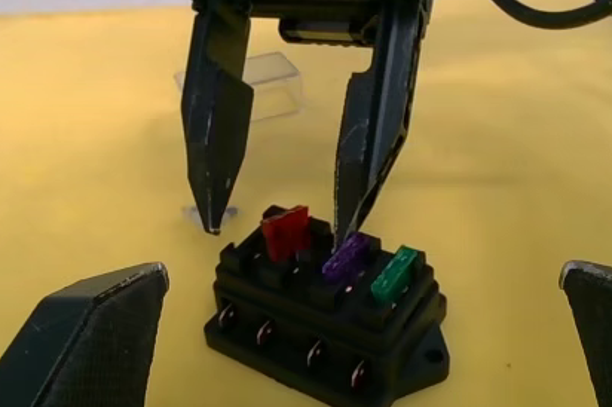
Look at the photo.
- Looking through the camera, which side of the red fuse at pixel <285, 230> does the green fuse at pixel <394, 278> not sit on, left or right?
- left
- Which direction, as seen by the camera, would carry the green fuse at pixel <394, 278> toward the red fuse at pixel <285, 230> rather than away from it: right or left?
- left
